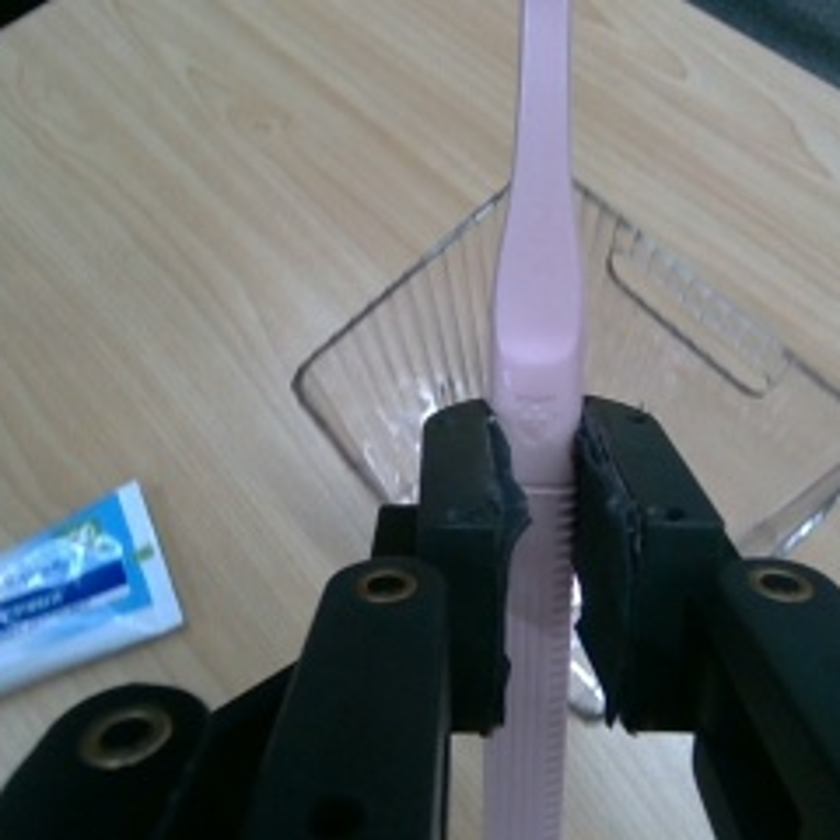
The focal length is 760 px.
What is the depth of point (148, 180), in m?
0.36
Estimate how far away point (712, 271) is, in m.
0.32
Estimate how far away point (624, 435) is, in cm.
9.4
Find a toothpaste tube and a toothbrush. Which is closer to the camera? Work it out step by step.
Toothpaste tube: at (64, 600), depth ≈ 26.2 cm
Toothbrush: at (537, 274), depth ≈ 10.0 cm
Comparison: 10.0 < 26.2
Answer: toothbrush
